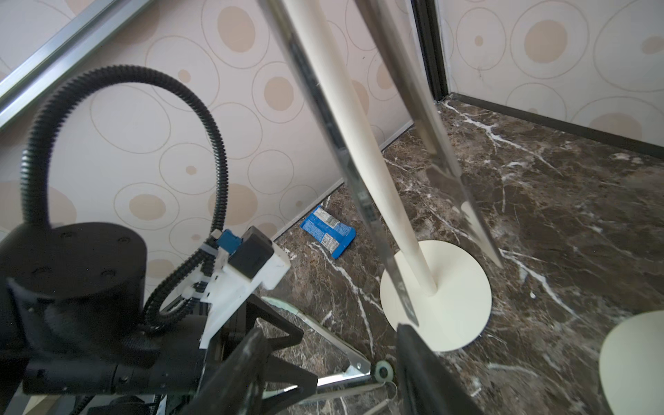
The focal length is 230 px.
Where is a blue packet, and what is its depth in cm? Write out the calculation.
Location: (330, 232)
Edges: (318, 241), (338, 220)
Size in pixels = sqrt((338 - 318)^2 + (241 - 220)^2) = 29 px
Real size: about 5.5 cm
Depth = focal length * real size / size in pixels = 230 * 5.5 / 29 = 43.6 cm
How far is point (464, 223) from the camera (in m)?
0.349
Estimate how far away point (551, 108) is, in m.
0.390
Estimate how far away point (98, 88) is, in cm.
10.5
